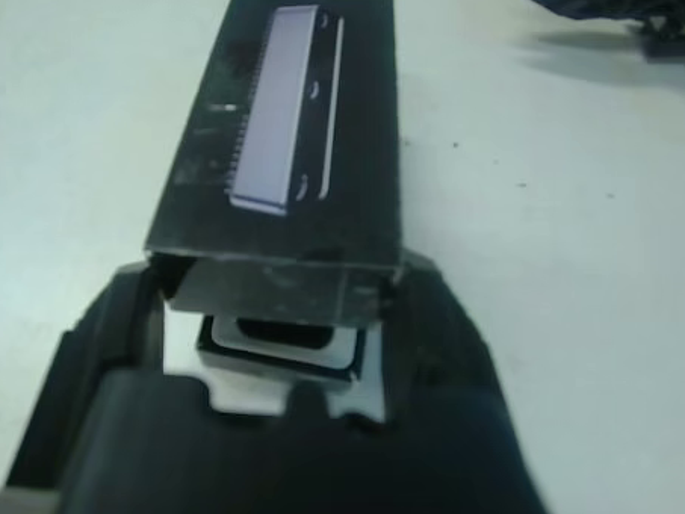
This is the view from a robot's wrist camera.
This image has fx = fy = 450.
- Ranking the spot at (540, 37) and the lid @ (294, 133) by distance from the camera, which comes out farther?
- Probably the spot at (540, 37).
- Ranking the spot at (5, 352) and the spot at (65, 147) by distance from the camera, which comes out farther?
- Probably the spot at (65, 147).
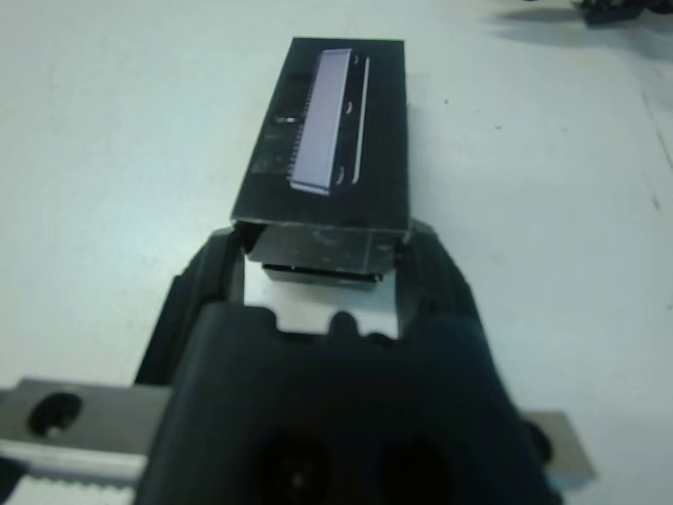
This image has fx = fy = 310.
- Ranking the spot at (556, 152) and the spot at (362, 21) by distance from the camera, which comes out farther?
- Probably the spot at (362, 21).
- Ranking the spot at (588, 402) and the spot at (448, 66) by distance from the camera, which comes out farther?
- Probably the spot at (448, 66).
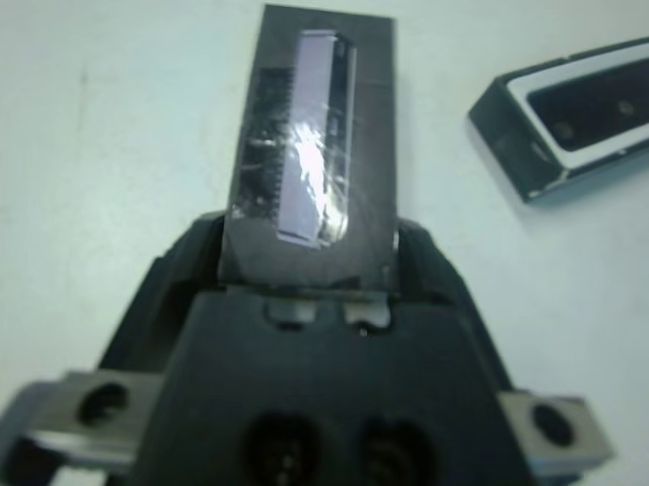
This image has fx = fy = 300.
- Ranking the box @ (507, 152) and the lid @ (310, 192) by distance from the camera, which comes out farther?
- Probably the box.
